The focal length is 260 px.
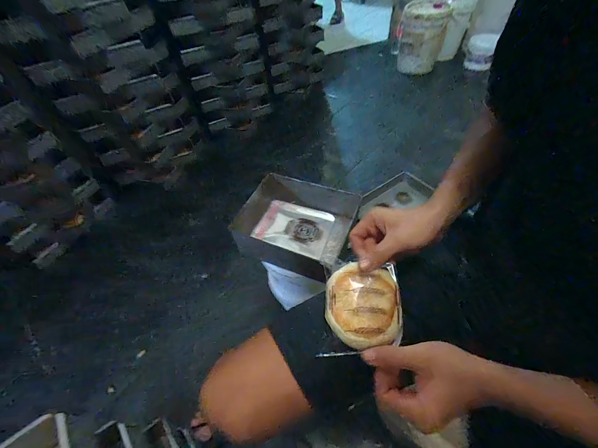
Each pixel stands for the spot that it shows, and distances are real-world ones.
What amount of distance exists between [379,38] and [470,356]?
429mm

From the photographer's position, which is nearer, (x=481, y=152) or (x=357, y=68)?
(x=481, y=152)

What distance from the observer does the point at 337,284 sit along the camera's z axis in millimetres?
334

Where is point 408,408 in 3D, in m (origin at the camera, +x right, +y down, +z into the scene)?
(0.111, 0.188, 0.269)

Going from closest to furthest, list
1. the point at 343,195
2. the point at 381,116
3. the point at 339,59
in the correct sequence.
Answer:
the point at 339,59
the point at 381,116
the point at 343,195

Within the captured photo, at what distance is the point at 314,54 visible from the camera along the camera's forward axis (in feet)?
1.104

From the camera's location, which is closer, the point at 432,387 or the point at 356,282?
the point at 432,387

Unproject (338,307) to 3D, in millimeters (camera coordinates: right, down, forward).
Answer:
(48, 101, 320)

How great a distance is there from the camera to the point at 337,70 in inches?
15.47

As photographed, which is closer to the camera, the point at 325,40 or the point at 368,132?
the point at 325,40

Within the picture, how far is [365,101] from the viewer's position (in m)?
0.476

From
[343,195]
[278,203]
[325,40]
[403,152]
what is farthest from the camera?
[278,203]

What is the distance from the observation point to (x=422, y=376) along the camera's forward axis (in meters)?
0.274

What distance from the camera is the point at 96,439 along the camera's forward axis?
14.75 inches

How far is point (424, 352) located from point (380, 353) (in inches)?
1.83

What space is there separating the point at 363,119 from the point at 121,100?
0.395 meters

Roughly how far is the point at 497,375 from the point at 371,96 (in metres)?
0.438

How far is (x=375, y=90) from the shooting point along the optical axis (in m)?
0.463

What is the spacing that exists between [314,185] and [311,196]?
0.125ft

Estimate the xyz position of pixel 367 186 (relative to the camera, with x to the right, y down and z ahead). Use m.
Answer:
(0.167, -0.092, 0.648)

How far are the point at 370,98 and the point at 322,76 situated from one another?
0.127 m

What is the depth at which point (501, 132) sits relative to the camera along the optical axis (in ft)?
1.108

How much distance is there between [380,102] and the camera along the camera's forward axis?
0.489 metres
